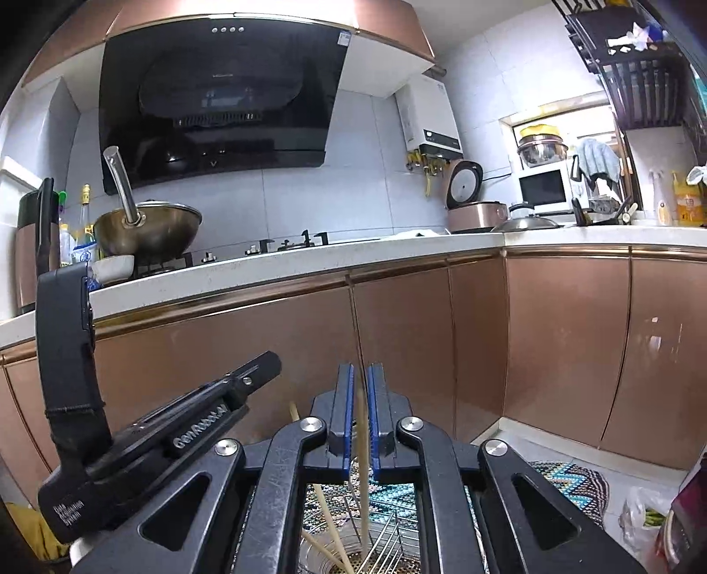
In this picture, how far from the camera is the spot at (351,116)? 111.4cm
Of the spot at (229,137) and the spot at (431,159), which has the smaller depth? The spot at (229,137)
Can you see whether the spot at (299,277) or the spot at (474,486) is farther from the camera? The spot at (299,277)
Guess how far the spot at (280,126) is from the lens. 81.4cm
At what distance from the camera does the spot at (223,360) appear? 42.0cm
